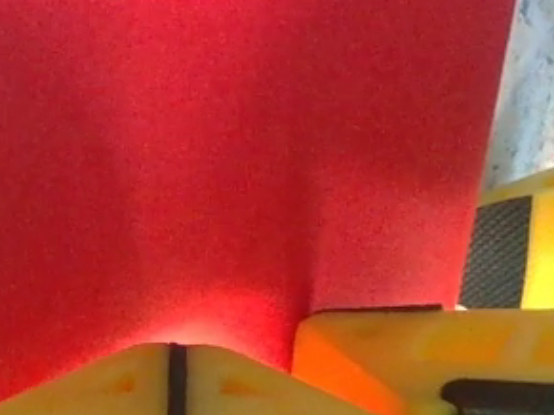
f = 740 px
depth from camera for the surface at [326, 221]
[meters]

0.119 m.

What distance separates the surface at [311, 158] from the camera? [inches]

4.5 in.

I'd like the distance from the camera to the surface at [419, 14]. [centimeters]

12.0 cm.

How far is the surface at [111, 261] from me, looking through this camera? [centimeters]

9.4 cm.

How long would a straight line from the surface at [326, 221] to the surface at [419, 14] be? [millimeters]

36 mm.

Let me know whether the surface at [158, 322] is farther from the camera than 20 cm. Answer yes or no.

No.

